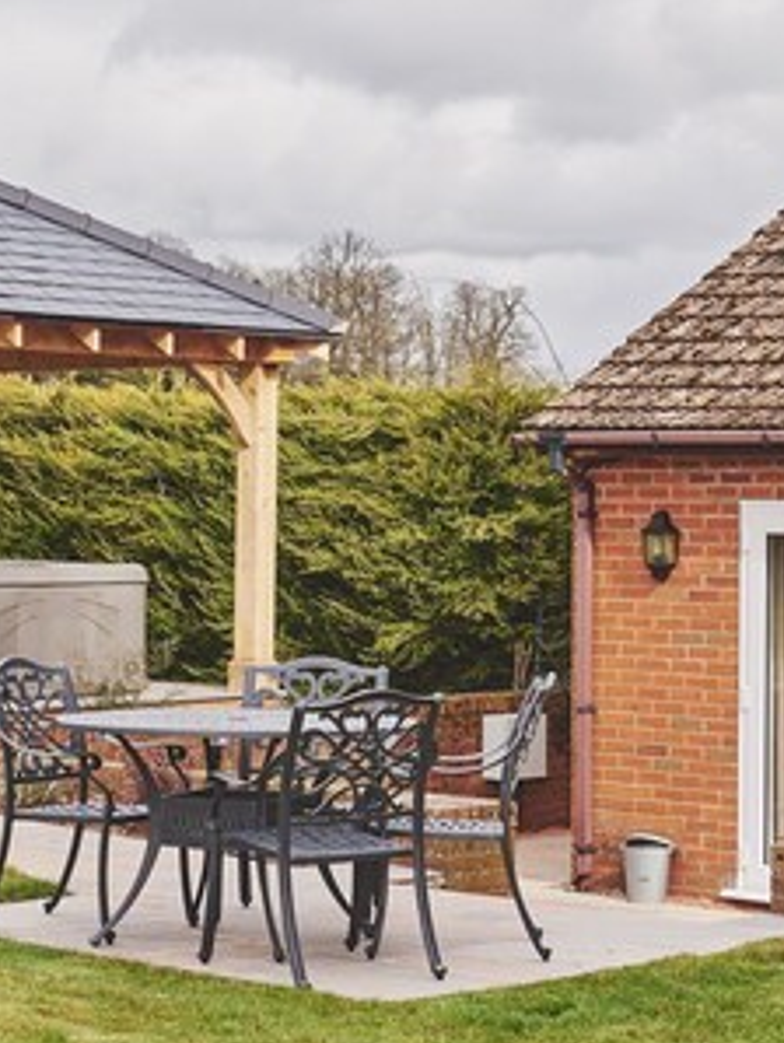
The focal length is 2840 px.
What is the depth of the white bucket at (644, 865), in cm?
1511.7
